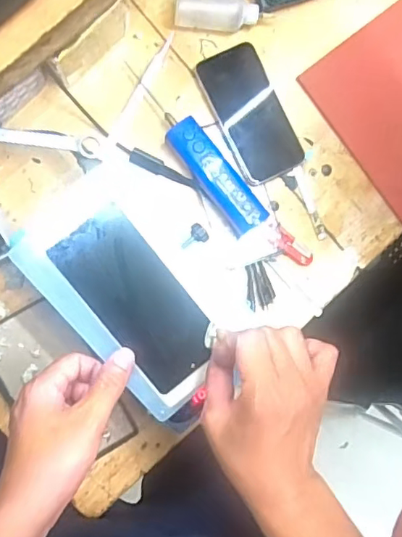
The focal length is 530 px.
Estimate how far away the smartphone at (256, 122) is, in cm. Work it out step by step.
Edge pixels: (221, 51), (281, 176)
Real size across the view ≈ 14.8 cm
Size in the image = √((281 − 221)² + (176 − 51)²) = 139 px
Depth = focal length × real size / size in the image = 530 × 14.8 / 139 = 56.4 cm
